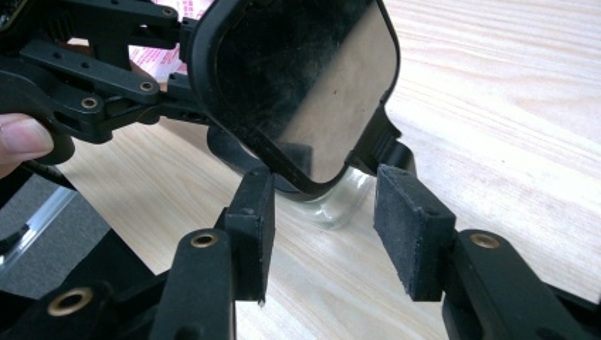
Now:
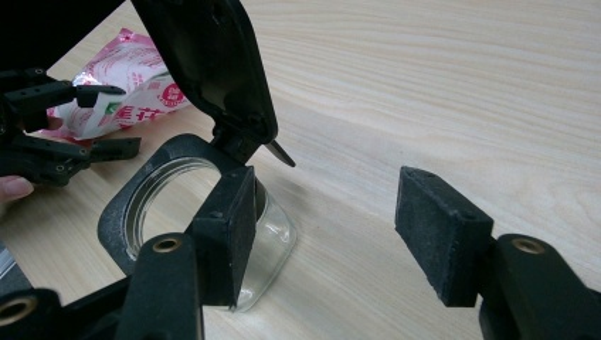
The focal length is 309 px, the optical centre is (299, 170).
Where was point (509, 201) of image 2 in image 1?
out of view
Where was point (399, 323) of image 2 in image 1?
hidden
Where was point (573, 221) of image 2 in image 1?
out of view
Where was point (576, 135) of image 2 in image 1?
out of view
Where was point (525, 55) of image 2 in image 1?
out of view
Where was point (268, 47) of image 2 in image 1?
out of view
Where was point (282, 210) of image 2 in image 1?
hidden
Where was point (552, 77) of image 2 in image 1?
out of view
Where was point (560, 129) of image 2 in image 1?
out of view
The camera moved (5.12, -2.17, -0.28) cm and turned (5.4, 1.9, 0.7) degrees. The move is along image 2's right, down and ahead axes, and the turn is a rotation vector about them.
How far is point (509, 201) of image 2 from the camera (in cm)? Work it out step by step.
Match in image 1: out of view, so can't triangulate
Estimated depth ≈ 19.1 cm
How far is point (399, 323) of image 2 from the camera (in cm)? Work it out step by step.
Match in image 1: hidden, so can't triangulate
Estimated depth ≈ 17.5 cm
